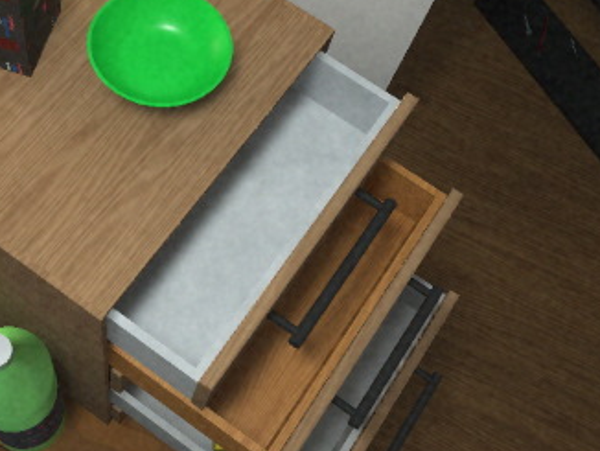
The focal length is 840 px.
Next: point (96, 231) or the bottle at (13, 389), which is closer to the camera? -> point (96, 231)
Distance between the bottle at (13, 389) and point (94, 372) please
In cm, please. Leave out the unit. -> 7.7
Checking: how far is point (166, 317) from my camera right now in cm? Leave out the unit. -> 69.7
What's the camera depth reading for point (94, 372) in cm? Leave out the unit. -> 77.5
point (41, 26) further from lens than point (24, 424)
True or false? -> false
